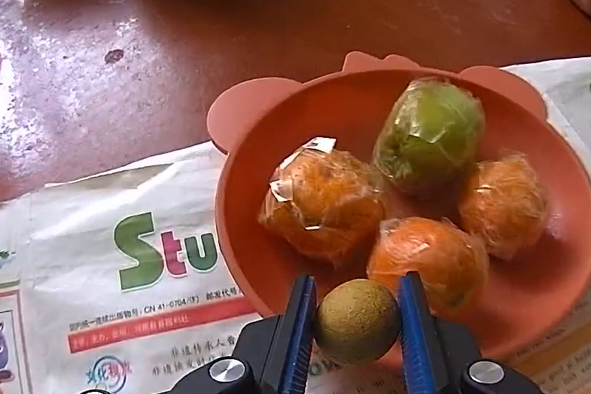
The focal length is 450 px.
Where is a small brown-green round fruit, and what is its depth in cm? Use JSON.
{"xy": [355, 323], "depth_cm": 10.6}
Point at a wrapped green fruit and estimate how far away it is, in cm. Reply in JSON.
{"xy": [429, 137], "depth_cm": 16.7}
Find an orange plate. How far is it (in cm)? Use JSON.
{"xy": [571, 183], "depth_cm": 18.5}
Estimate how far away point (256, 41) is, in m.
0.245
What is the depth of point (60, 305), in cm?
14.3
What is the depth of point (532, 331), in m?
0.142
